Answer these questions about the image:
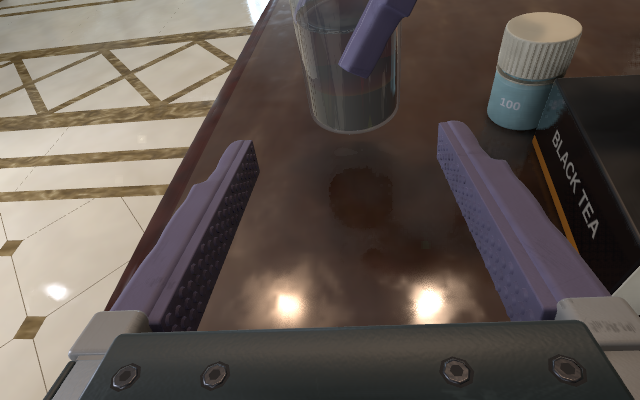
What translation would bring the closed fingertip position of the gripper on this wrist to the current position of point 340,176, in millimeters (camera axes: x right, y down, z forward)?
(5, 5, 122)

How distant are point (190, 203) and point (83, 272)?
138.7cm

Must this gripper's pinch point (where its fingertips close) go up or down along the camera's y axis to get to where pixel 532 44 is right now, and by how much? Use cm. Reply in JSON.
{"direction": "up", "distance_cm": 8.0}

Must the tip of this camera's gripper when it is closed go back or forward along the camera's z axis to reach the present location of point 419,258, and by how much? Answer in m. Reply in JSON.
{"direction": "forward", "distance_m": 0.064}

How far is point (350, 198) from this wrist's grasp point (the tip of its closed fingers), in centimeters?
10.8

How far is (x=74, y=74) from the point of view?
91.34 inches

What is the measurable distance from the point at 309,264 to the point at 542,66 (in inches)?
8.16

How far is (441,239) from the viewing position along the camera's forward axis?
0.238 meters

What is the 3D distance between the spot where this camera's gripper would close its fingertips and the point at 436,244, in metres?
0.107

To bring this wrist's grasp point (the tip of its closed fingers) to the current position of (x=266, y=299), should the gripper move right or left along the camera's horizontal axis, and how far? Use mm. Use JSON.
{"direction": "left", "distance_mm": 44}

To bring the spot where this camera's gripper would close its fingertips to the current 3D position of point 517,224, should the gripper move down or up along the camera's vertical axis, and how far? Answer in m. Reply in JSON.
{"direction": "down", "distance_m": 0.030}

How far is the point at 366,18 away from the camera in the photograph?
19.0 centimetres

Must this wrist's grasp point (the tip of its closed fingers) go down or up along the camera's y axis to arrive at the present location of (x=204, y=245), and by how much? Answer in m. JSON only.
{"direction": "down", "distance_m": 0.036}

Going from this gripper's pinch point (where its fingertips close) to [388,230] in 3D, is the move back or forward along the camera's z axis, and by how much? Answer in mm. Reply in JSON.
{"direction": "forward", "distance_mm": 82}

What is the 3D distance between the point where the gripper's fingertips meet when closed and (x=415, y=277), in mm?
101

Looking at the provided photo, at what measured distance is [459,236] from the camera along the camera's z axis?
23.7cm

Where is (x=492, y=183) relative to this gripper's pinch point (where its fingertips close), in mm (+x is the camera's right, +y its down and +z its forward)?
(41, 18, -55)

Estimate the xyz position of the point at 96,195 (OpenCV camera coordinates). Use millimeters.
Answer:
(-916, -18, 1515)

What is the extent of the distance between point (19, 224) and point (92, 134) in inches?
22.10

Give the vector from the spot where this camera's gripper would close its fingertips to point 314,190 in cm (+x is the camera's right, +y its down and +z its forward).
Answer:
(-1.5, 1.6, 11.6)
